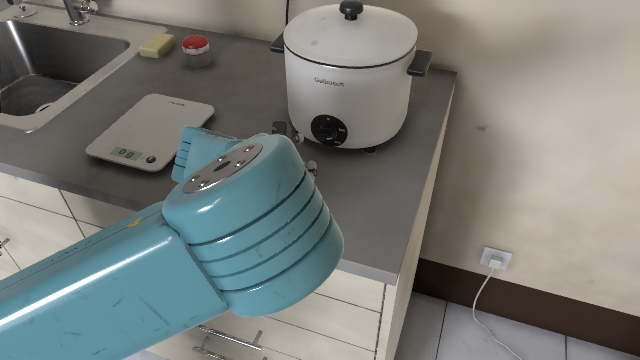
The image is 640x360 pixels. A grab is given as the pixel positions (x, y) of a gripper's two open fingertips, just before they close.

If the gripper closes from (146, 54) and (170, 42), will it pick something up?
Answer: No

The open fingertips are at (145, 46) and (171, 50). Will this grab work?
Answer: Yes

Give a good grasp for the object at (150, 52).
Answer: [[136, 53], [165, 56]]

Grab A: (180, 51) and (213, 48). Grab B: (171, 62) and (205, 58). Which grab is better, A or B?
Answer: A

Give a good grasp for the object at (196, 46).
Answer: [[178, 53], [215, 50]]

